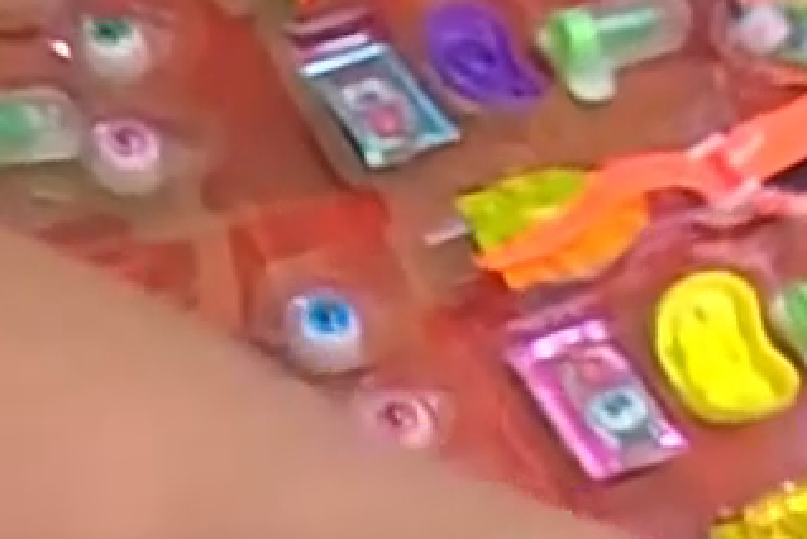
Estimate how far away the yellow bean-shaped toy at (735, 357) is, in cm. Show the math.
Edge pixels: (680, 277), (756, 423)
Real size ≈ 4.7 cm
Apparent size = √((756 − 680)² + (423 − 277)²) = 165 px
Focal length ≈ 1670 px
Distance from the camera = focal length × real size / apparent size = 1670 × 4.7 / 165 = 47.6 cm
